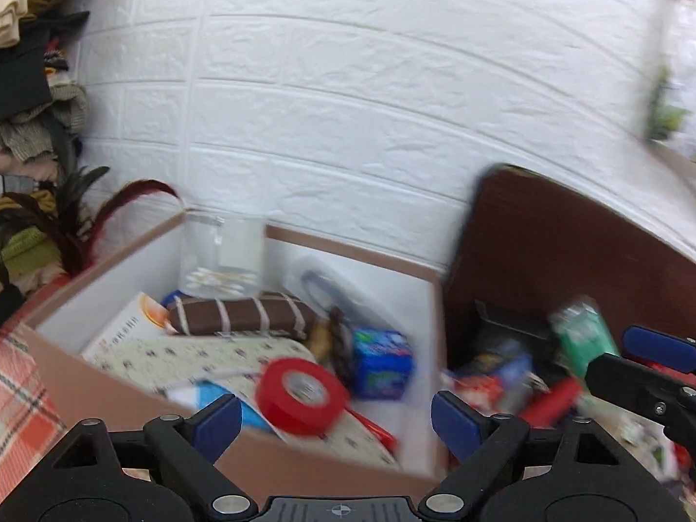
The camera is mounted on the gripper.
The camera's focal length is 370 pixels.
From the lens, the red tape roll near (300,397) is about 27.6 centimetres away.
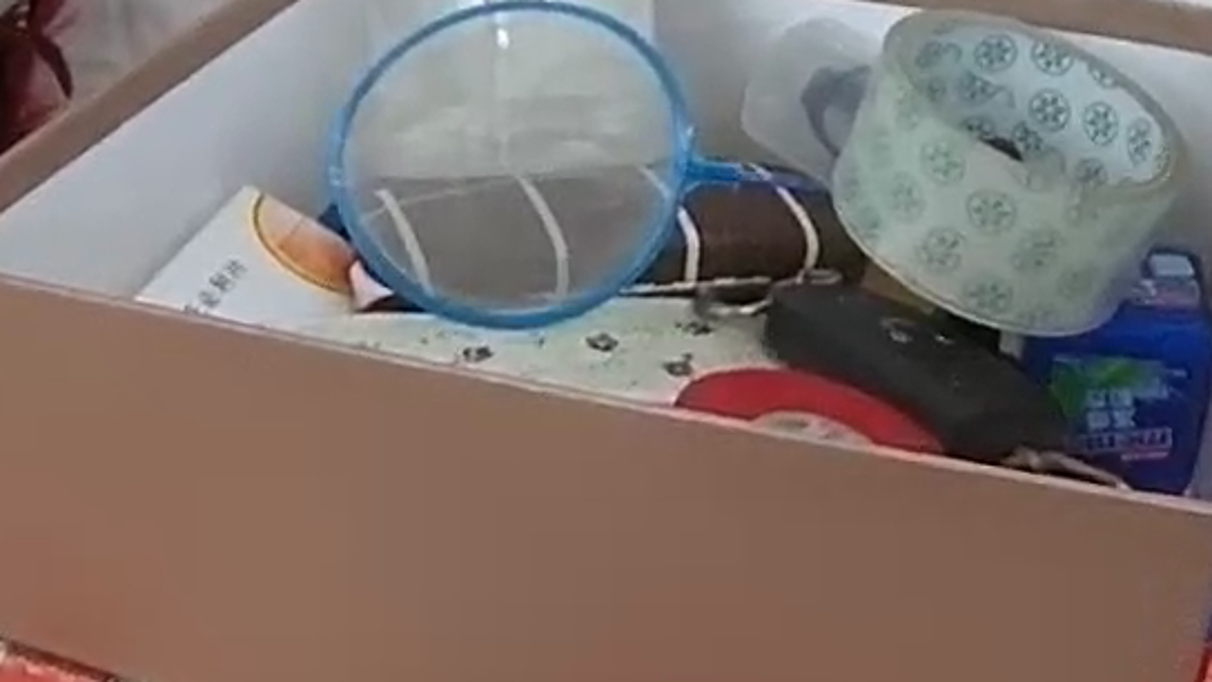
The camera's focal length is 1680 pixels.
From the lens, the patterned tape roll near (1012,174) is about 40.0 centimetres away.
